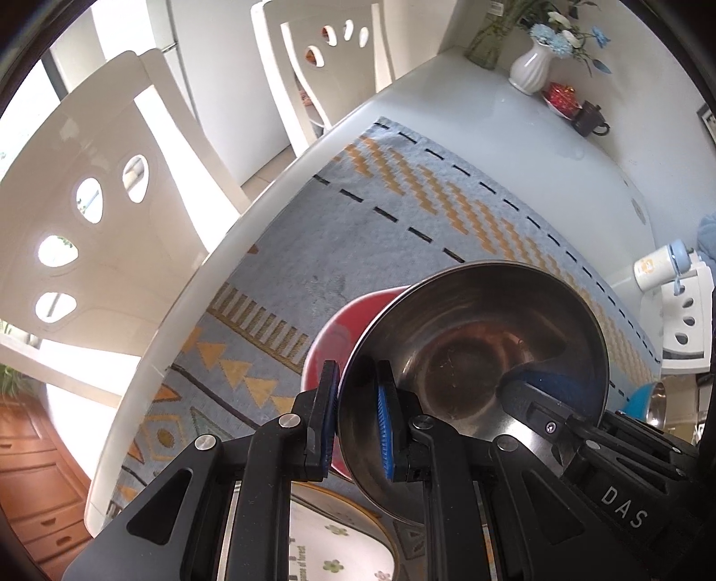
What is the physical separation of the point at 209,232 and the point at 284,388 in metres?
0.26

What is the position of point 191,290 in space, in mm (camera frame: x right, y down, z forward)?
(-147, -8, 213)

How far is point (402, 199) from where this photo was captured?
27.2 cm

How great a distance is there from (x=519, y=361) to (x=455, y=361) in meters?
0.04

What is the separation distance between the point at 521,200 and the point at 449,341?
294 millimetres

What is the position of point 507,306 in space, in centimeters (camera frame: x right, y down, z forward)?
(7.1, 0.3, 11.6)

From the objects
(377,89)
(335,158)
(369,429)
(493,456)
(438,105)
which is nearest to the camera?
(493,456)

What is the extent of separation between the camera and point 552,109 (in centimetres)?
45.4

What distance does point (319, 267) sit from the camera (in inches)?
9.34

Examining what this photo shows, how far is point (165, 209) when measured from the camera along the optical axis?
0.26 m

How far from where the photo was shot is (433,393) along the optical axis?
0.442 ft

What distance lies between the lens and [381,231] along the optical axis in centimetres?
25.7

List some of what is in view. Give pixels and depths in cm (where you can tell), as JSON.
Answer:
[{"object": "floral plate", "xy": [331, 540]}, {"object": "blue bowl", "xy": [640, 397]}, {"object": "patterned mat", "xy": [402, 209], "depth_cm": 26.8}, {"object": "white vase", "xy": [532, 67]}]

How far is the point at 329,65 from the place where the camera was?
13.93 inches

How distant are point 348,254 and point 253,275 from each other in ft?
0.28

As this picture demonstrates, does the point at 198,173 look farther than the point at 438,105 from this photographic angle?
No

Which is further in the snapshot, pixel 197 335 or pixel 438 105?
pixel 438 105

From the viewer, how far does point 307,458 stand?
0.07 meters
